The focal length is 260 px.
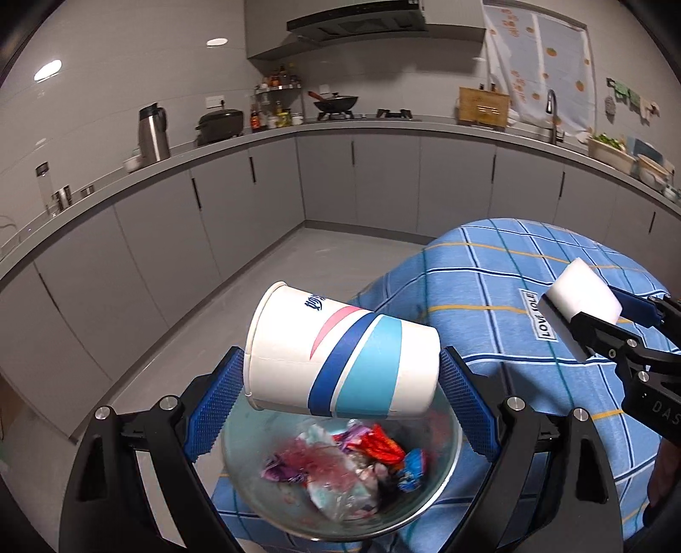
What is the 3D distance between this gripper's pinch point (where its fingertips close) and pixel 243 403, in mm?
179

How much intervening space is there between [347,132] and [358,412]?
63.23 inches

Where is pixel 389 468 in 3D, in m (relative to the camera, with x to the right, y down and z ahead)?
(0.065, 0.252, 0.281)

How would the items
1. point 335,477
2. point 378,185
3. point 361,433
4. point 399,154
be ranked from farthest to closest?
point 378,185 > point 399,154 > point 361,433 > point 335,477

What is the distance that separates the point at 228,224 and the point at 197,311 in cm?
47.5

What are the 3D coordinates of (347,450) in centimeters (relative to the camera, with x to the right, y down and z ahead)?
(0.8, 23.9, 31.1)

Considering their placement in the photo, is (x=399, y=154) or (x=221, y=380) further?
(x=399, y=154)

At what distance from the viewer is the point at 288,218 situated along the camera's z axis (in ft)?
5.676

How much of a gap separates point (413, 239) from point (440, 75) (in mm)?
1263

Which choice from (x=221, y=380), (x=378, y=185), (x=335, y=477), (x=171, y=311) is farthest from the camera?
(x=378, y=185)

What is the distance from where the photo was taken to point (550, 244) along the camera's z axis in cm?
41.1

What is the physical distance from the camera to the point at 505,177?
1.154 m

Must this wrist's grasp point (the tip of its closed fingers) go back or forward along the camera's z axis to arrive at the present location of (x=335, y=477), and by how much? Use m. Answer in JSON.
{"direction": "forward", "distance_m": 0.103}

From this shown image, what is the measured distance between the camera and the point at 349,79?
164.4cm

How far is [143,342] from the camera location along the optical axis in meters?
0.894

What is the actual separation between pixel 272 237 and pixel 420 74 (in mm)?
1605

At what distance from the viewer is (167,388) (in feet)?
2.794

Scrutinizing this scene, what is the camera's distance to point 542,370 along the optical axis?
0.651 ft

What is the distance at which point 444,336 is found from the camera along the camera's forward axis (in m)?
0.264

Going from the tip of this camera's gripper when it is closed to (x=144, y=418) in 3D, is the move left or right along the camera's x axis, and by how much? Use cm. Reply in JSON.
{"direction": "left", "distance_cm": 6.2}

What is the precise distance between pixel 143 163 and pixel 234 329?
866mm

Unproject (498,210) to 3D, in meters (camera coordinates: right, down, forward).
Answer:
(0.898, -0.392, 1.277)

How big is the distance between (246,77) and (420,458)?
7.972 feet

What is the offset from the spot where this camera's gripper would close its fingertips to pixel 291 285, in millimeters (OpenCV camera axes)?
(-267, -3, 1264)

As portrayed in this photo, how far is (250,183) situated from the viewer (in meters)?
1.325

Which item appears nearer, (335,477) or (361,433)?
(335,477)

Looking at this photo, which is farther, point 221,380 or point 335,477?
point 335,477
